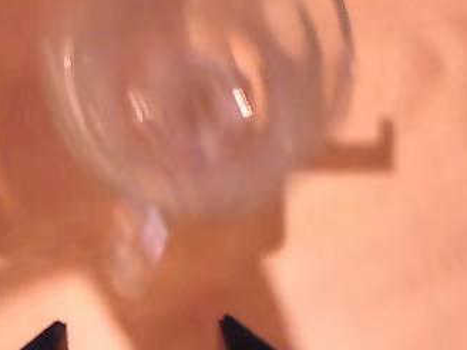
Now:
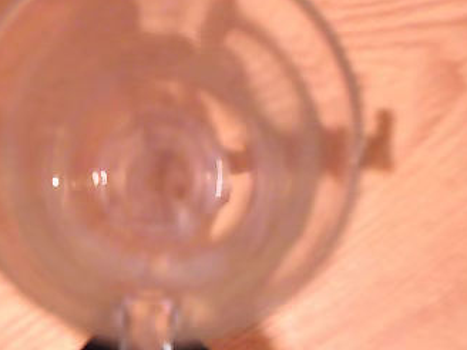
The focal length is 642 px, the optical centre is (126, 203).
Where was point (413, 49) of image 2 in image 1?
[400, 47]
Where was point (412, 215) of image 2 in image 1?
[405, 195]
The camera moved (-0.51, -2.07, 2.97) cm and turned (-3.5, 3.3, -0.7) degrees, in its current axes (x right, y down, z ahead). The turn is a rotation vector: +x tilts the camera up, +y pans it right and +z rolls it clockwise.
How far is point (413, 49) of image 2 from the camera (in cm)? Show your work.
In image 1: (400, 47)
Lens distortion: small
Without the rotation = (400, 47) rotated by (3.5, -3.3, 0.7) degrees = (363, 12)
Parallax in x = 363 - 413 = -50 px
Pixels from centre = 363 - 126 = 237 px
Depth = (focal length * move right - pixels from centre * move ahead) / parallax = (642 * (-0.51) - 237 * 2.97) / (-50) = (-327.42 - 703.89) / (-50) = -1031.31 / (-50) = 20.6 cm
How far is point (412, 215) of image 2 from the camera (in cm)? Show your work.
In image 1: (405, 195)
Lens distortion: small
Without the rotation = (405, 195) rotated by (3.5, -3.3, 0.7) degrees = (363, 159)
Parallax in y = 159 - 215 = -56 px
Pixels from centre = 159 - 203 = -44 px
Depth = (focal length * move down - pixels from centre * move ahead) / parallax = (642 * (-2.07) - (-44) * 2.97) / (-56) = (-1328.94 - (-130.68)) / (-56) = -1198.26 / (-56) = 21.4 cm
